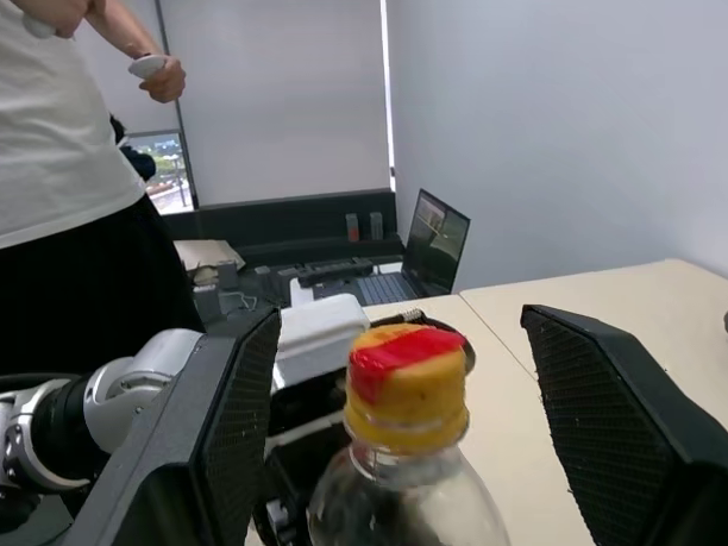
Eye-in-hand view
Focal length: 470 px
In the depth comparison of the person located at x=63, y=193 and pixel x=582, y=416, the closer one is pixel x=582, y=416.
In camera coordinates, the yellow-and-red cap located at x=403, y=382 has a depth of 9.4 cm.
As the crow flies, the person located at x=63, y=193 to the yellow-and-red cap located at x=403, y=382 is 81.8 cm.
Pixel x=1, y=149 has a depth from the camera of 66.3 cm.
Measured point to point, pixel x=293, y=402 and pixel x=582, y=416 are 10.1 cm apart.
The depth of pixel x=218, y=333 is 8.2 cm.
